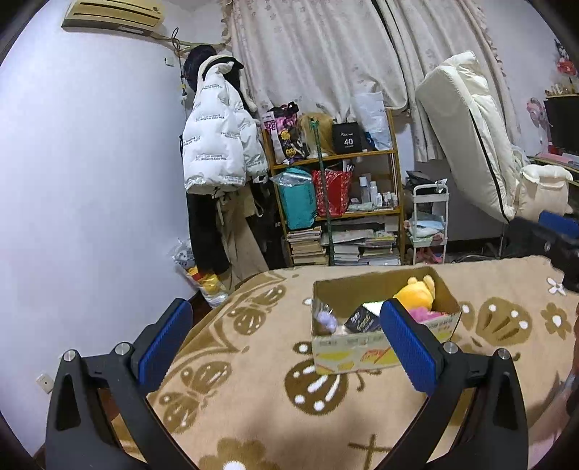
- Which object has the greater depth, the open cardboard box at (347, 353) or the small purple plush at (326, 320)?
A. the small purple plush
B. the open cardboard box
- A. the small purple plush
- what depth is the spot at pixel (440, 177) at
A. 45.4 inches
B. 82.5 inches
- A. 45.4 inches
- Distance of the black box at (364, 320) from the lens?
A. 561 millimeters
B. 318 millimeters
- B. 318 millimeters
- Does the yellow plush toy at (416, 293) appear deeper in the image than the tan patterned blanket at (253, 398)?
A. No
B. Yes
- B. Yes
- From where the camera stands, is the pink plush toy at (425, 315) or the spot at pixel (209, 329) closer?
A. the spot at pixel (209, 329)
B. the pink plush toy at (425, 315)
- B. the pink plush toy at (425, 315)
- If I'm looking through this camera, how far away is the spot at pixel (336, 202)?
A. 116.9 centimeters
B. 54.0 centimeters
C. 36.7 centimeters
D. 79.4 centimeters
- A. 116.9 centimeters
